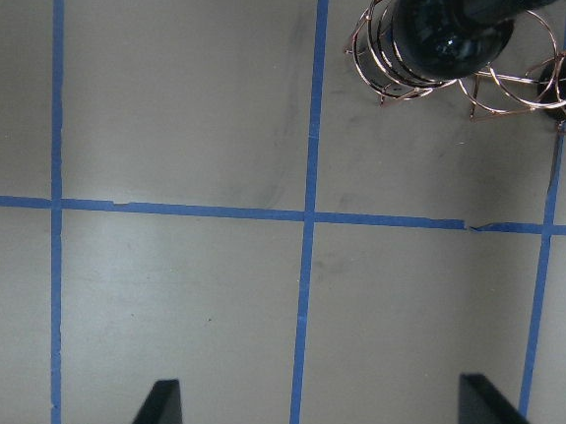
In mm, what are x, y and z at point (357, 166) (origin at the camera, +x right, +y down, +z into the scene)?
(72, -44, 440)

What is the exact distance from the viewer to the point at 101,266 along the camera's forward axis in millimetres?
448

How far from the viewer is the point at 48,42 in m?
0.422

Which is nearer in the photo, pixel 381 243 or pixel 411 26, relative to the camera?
pixel 411 26

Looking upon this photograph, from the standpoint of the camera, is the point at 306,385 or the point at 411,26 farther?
the point at 306,385

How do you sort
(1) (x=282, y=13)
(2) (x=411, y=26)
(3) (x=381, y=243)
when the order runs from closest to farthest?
(2) (x=411, y=26), (1) (x=282, y=13), (3) (x=381, y=243)

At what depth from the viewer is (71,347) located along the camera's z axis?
18.00 inches

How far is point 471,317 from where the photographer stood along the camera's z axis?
0.460 metres

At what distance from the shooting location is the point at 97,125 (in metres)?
0.432

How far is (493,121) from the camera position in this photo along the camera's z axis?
1.432 feet

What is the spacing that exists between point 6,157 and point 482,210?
463 mm

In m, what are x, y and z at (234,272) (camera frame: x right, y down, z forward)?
(-0.048, 0.061, 0.451)

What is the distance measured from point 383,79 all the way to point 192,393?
0.363 metres

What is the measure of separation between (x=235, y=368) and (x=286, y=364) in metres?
0.052

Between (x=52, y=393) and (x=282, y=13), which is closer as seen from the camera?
(x=282, y=13)

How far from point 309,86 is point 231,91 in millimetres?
73

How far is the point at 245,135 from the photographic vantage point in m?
0.435

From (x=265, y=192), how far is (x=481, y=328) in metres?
0.260

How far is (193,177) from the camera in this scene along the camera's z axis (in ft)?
1.440

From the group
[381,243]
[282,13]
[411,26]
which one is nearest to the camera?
[411,26]

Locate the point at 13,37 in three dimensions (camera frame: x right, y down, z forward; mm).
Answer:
(-249, -161, 421)

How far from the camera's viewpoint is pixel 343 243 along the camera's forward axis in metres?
0.449

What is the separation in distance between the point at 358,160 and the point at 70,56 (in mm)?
287
